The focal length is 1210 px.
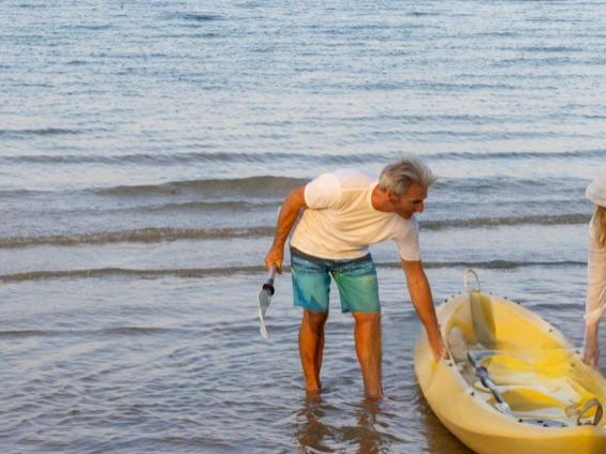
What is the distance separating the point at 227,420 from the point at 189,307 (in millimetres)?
2377

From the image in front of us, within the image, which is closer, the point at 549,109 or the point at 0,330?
the point at 0,330

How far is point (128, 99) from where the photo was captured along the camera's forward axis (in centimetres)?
1924

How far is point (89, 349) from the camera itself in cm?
752

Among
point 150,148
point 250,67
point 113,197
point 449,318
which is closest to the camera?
point 449,318

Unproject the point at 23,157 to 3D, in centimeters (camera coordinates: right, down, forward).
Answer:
(-331, -82, 1421)

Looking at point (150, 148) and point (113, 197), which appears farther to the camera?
point (150, 148)

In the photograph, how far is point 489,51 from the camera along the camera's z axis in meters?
26.5

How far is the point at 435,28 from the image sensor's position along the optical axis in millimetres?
32170

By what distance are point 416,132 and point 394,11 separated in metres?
22.5

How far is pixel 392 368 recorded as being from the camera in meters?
7.31

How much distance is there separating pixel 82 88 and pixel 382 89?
16.7 ft

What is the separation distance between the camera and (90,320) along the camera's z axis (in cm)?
820

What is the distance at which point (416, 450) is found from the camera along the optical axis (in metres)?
5.85

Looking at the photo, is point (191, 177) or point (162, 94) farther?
point (162, 94)

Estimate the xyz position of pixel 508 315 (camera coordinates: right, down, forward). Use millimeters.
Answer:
(1227, 528, 7265)

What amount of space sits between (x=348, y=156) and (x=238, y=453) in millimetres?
9533

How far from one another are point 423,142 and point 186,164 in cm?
354

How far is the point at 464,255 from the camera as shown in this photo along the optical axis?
10.5 metres

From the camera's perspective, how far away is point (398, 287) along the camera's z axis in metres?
9.29

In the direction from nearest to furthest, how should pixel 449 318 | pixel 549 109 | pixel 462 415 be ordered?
pixel 462 415 → pixel 449 318 → pixel 549 109

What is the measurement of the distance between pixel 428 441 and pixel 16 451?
2000 mm

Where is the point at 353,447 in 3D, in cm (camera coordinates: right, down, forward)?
(24, 107, 588)
